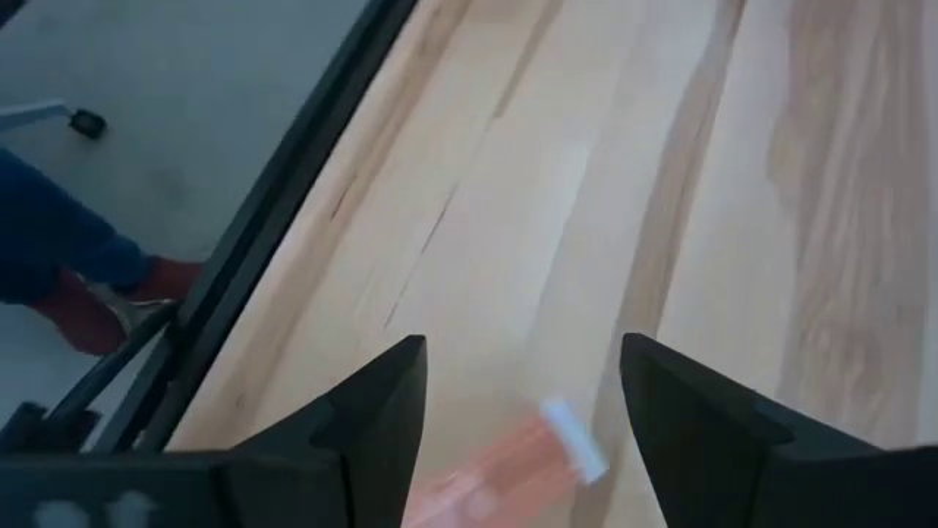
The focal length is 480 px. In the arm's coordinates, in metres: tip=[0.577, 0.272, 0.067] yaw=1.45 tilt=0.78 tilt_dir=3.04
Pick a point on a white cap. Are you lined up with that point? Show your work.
White cap: pixel (572, 442)
Where the gripper would land if lowered straight down: (512, 389)
Error right in the image: about 0.019 m
Error up in the image: about -0.017 m
Image right, in the arm's axes = (cos(yaw), sin(yaw)) = (cos(1.45), sin(1.45)) = (0.121, 0.993)
Image up, in the arm's axes = (-sin(yaw), cos(yaw)) = (-0.993, 0.121)
Move = error right * image right + error up * image up = 0.019 * (0.121, 0.993) + (-0.017) * (-0.993, 0.121) = (0.019, 0.017) m
New position = tip + move = (0.577, 0.272) + (0.019, 0.017) = (0.596, 0.289) m
Length of the move = sqrt(0.019^2 + 0.017^2) = 0.025 m
Lined up (within 0.02 m)? 0.025 >= 0.02, so no
